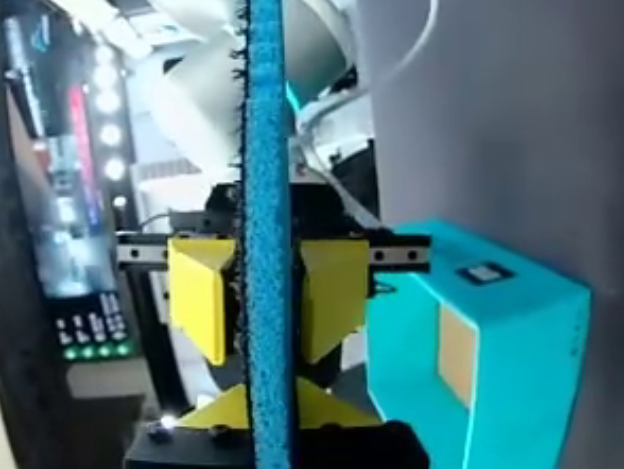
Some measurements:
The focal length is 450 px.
### What distance is the spot at pixel column 45, row 438 from the camera at?
around 493 cm

### Is it the spot at pixel column 584, row 391 or the spot at pixel column 58, row 20 that's closer to the camera?
the spot at pixel column 584, row 391

### Please identify which of the spot at pixel column 37, row 427 and the spot at pixel column 438, row 136 is nearest the camera.
the spot at pixel column 438, row 136

### Find the distance between the spot at pixel column 107, row 291 and the camera.
around 574 cm

### How far is the spot at pixel column 438, row 136 away from the spot at pixel column 100, row 192?
around 577 cm

